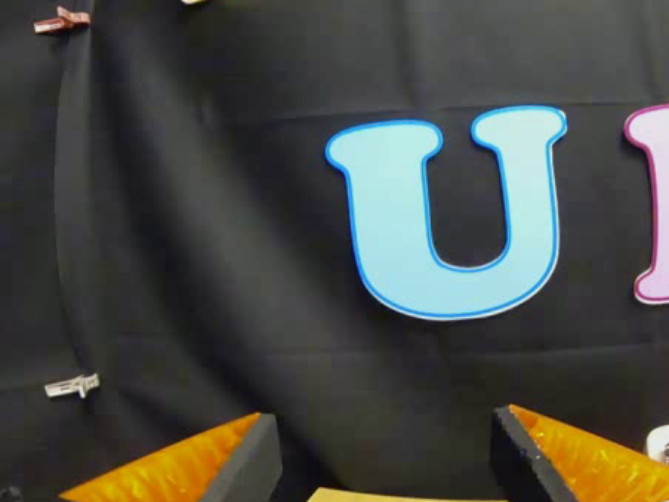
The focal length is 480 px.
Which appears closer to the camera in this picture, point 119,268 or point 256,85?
point 256,85

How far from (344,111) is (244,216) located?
0.760ft

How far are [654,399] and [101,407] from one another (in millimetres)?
936

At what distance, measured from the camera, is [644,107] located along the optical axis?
0.517m

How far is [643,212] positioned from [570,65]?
25.3 centimetres

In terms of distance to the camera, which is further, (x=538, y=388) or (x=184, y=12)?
(x=184, y=12)

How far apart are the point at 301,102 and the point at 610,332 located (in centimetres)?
58.6

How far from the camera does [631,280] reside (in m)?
0.556

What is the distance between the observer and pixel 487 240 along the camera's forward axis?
0.609 meters

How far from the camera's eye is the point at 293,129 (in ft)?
2.195

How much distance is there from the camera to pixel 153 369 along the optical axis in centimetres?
78.0

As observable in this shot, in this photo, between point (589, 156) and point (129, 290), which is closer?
point (589, 156)

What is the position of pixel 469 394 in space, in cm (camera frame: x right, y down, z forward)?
(19.0, 24.2, 64.0)

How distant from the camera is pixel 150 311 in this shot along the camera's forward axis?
0.770m

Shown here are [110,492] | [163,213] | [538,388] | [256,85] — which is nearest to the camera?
[110,492]

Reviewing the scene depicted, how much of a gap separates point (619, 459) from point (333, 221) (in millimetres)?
583

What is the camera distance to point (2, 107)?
2.075 ft

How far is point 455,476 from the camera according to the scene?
66.5 cm

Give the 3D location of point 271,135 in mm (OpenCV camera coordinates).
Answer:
(-96, -193, 680)

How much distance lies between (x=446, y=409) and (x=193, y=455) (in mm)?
602

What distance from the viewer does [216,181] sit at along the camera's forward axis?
714mm

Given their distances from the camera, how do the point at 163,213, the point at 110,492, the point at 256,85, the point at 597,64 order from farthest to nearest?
the point at 163,213 → the point at 256,85 → the point at 597,64 → the point at 110,492

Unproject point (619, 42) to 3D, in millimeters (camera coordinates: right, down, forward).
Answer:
(399, -324, 513)
